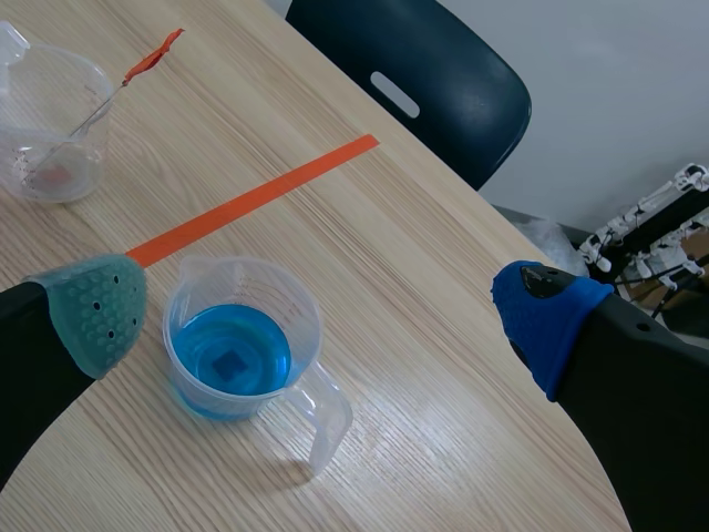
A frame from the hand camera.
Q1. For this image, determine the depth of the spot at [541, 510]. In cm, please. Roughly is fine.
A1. 36 cm

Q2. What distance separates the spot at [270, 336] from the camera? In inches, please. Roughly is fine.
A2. 13 in

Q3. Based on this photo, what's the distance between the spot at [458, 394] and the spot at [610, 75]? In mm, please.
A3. 1223 mm

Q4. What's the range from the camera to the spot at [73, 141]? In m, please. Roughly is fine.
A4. 0.29 m

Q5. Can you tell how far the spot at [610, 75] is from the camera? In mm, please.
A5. 1217 mm

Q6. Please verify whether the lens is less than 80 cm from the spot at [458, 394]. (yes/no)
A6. yes

